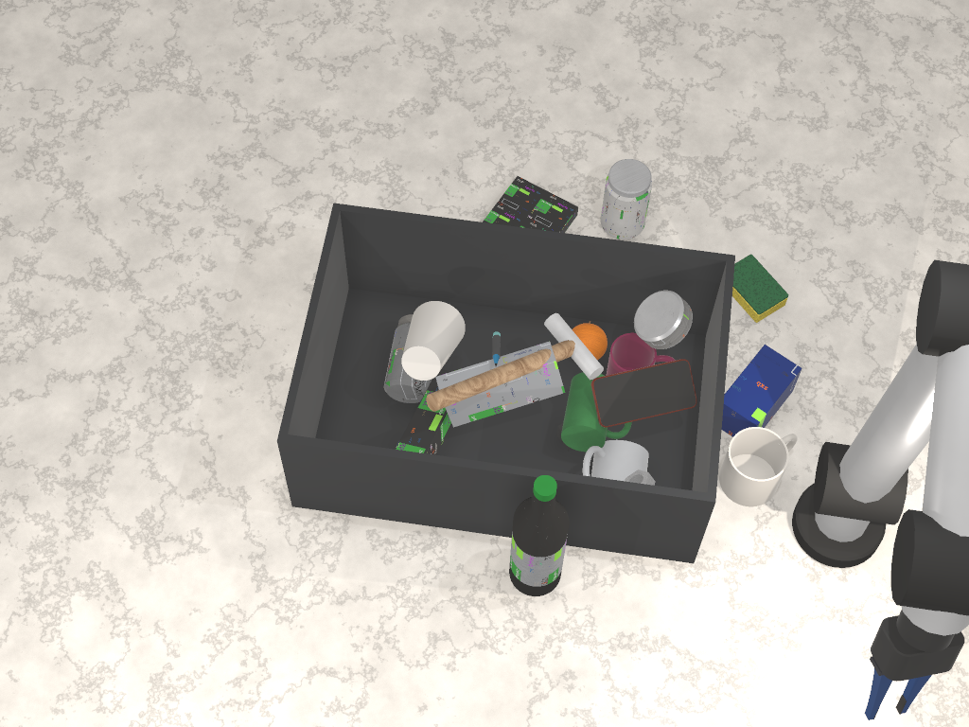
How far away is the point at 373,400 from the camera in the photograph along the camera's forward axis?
2379 millimetres

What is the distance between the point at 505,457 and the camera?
7.661ft

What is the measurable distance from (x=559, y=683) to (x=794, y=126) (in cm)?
107.7

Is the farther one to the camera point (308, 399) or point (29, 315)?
point (29, 315)

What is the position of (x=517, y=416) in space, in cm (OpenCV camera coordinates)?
(5.0, 8.2, 236.9)

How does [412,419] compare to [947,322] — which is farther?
[412,419]

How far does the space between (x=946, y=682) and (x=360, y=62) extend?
141.7 centimetres

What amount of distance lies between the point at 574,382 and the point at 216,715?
2.304 ft

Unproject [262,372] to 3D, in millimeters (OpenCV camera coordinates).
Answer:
(-346, 14, 2404)

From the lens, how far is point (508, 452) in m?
2.340

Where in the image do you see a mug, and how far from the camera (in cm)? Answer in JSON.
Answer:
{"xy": [585, 417], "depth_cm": 224.1}

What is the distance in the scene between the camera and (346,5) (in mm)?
2774

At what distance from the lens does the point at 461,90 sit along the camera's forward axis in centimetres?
268.3

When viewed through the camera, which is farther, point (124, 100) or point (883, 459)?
point (124, 100)

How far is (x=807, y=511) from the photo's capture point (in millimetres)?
2264

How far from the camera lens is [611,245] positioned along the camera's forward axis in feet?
7.433

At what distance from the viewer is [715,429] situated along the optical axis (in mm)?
2120

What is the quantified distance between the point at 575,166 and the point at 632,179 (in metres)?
0.197

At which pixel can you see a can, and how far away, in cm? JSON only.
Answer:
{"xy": [662, 319], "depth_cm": 227.1}
